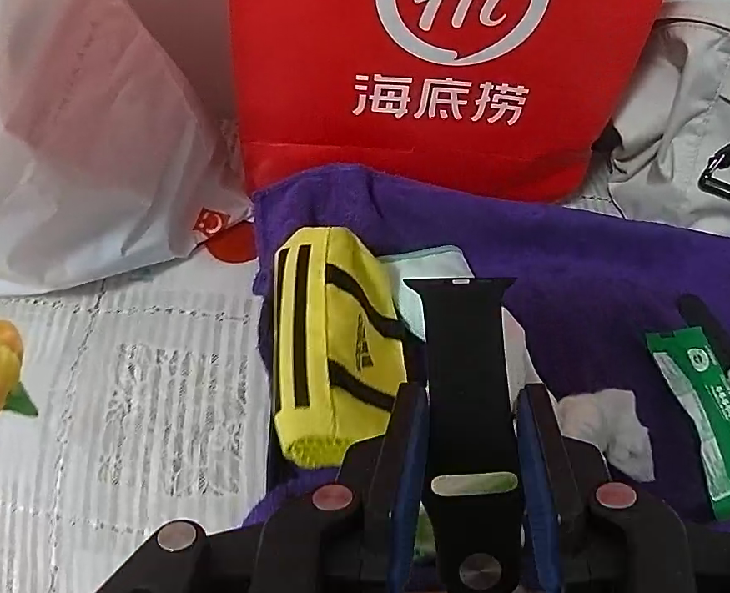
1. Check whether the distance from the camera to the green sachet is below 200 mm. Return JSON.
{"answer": false}
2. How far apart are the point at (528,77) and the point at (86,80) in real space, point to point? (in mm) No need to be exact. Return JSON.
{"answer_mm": 224}
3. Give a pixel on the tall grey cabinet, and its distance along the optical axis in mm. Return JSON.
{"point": null, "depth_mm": null}
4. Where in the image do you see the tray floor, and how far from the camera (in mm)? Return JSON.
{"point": null, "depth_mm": null}
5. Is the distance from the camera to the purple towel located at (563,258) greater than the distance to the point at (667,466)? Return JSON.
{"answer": true}
